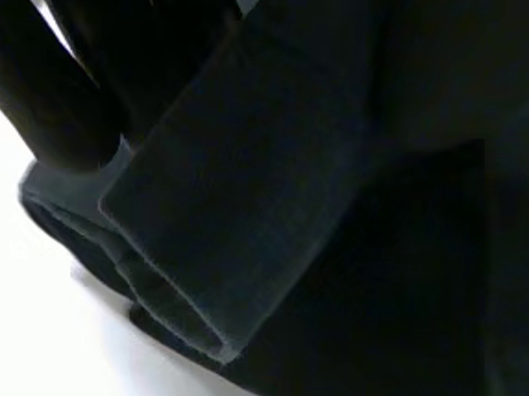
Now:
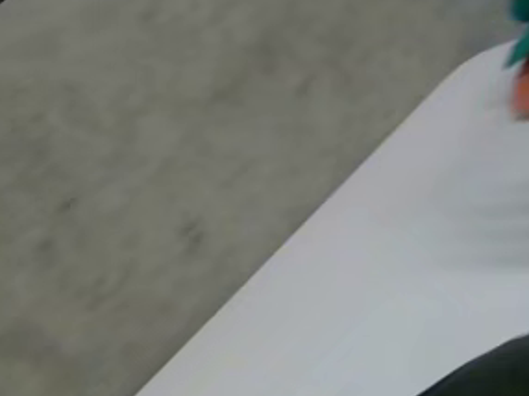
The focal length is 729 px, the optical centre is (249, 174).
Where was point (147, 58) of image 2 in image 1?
out of view
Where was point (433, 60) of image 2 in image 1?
out of view
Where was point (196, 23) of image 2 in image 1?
out of view
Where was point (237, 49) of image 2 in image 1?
out of view
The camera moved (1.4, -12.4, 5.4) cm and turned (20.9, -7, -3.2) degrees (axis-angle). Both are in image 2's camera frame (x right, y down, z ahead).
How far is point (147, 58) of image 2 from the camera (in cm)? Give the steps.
Same point in image 1: out of view, so can't triangulate
Depth by eye ≈ 68.5 cm
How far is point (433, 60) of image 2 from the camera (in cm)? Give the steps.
Same point in image 1: out of view, so can't triangulate
Depth by eye ≈ 87.9 cm
